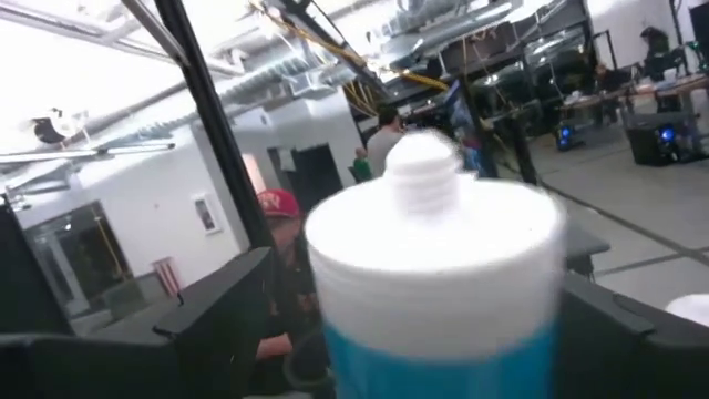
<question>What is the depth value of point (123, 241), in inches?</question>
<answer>164.7 inches, roughly.</answer>
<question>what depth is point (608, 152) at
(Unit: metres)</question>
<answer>About 5.070 metres.</answer>
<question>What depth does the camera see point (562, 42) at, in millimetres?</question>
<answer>4884 millimetres from the camera.</answer>
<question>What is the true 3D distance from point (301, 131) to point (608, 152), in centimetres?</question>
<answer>About 437.3 centimetres.</answer>
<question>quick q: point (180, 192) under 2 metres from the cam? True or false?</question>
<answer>false</answer>
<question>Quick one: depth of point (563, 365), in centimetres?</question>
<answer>Roughly 7.8 centimetres from the viewpoint.</answer>
